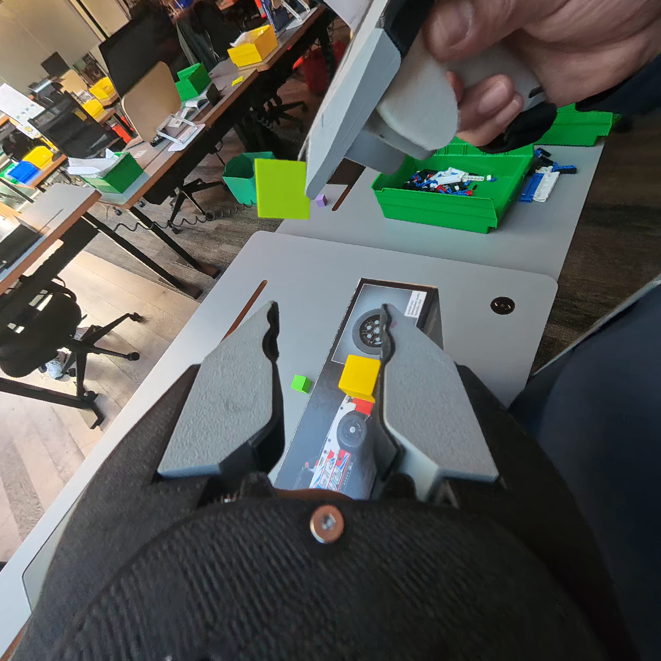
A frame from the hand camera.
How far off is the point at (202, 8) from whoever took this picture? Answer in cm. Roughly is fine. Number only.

221

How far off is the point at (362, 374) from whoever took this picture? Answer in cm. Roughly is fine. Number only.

19

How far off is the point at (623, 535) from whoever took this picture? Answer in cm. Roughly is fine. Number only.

13

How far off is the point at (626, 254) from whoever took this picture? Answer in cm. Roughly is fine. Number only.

115

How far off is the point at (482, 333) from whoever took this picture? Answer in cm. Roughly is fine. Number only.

46

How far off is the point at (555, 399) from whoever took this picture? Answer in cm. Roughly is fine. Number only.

20

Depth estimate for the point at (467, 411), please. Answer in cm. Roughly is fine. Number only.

8

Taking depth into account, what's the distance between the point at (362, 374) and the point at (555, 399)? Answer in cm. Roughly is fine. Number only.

14

